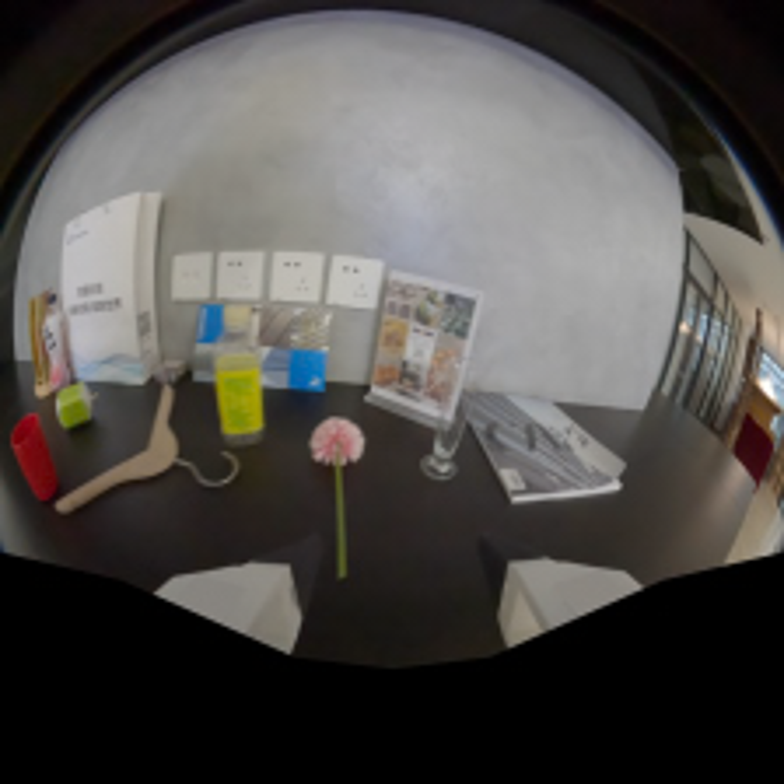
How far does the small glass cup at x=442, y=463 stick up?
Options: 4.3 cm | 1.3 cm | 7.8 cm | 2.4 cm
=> 7.8 cm
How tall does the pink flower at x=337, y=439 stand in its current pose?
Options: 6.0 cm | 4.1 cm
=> 4.1 cm
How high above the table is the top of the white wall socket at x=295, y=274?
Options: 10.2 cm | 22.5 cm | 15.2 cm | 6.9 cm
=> 22.5 cm
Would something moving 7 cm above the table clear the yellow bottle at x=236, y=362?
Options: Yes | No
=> No
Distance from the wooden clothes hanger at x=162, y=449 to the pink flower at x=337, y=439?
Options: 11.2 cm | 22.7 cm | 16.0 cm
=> 22.7 cm
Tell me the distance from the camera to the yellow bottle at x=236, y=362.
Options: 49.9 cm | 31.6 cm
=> 31.6 cm
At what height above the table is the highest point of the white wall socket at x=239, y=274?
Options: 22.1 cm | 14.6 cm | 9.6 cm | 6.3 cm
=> 22.1 cm
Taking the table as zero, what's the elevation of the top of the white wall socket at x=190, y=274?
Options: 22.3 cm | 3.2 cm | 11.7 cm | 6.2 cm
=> 22.3 cm
